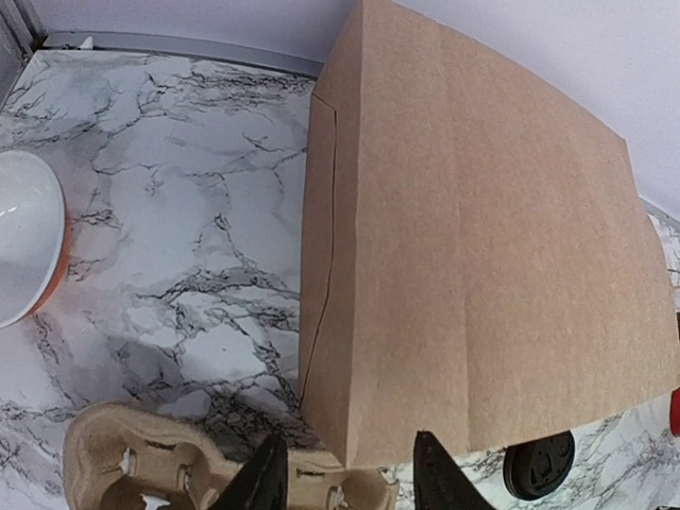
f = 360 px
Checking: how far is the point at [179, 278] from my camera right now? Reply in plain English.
23.3 cm from the camera.
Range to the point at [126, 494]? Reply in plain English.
That's 18.0 cm.
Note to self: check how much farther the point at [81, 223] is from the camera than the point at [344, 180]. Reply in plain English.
The point at [81, 223] is 4.7 cm farther back.
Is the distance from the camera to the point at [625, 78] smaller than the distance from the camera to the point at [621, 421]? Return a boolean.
true
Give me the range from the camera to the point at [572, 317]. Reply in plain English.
I'd estimate 17.8 cm.
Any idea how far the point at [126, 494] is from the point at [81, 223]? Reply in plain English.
They're about 19.9 cm apart.
